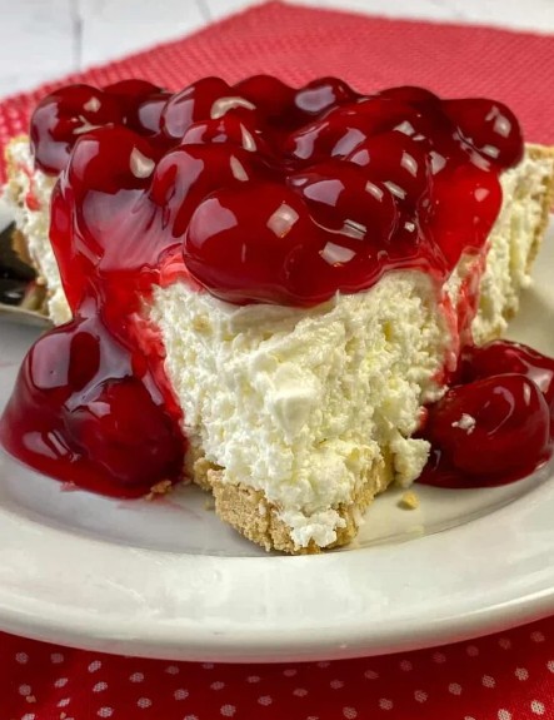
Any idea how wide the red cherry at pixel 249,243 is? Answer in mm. 18 millimeters
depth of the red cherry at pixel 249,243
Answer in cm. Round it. 22 centimeters
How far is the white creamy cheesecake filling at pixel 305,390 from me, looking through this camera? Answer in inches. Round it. 9 inches
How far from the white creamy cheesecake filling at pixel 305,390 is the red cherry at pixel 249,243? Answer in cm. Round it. 2 centimeters
